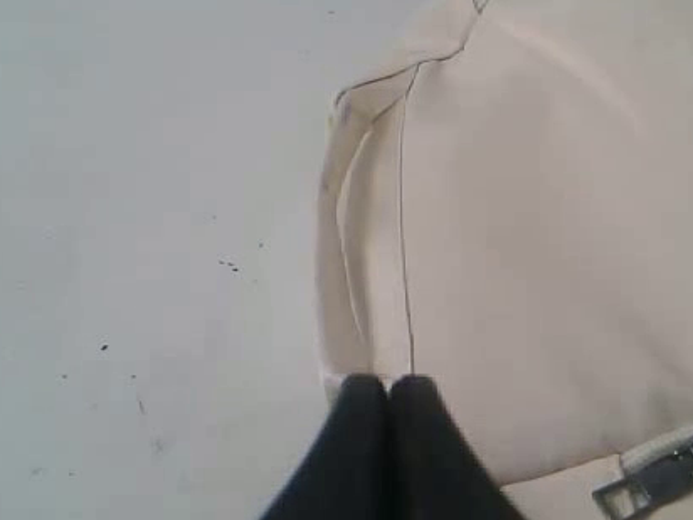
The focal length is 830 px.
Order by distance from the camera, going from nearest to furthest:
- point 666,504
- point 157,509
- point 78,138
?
point 666,504
point 157,509
point 78,138

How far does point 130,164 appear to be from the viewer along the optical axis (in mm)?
349

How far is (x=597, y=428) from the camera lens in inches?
8.06

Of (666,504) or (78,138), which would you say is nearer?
(666,504)

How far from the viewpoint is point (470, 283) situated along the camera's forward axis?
0.807 ft

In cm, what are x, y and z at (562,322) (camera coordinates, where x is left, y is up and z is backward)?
(-5.9, -1.7, -22.5)

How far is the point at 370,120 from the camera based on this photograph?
1.054ft

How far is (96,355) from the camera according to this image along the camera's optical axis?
27.8 cm

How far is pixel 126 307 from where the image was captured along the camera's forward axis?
0.962 feet

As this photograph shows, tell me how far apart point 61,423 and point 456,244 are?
132 millimetres

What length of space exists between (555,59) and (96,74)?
228mm

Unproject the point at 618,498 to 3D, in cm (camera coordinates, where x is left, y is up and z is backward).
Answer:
(-6.2, -5.4, -19.1)

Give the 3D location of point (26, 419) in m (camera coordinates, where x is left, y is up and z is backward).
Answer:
(0.097, -0.048, -0.260)

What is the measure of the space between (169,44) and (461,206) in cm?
21.8

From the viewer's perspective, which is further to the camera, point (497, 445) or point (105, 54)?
point (105, 54)

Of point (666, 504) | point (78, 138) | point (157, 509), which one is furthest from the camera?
point (78, 138)

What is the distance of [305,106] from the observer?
0.386 m

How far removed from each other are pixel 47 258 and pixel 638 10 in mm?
218

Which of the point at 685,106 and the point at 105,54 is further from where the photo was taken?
the point at 105,54

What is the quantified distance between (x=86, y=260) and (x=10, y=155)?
0.239ft

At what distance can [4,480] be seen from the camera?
246mm

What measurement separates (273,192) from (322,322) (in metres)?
0.101

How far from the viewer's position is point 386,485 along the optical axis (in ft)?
0.302
